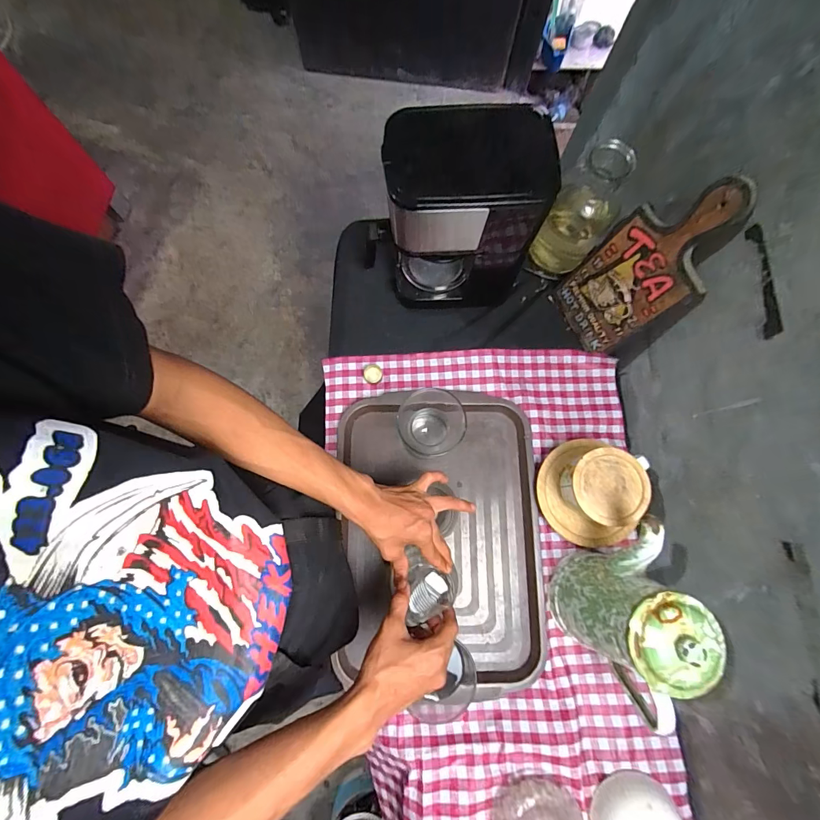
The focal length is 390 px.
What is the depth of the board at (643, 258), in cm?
53.2
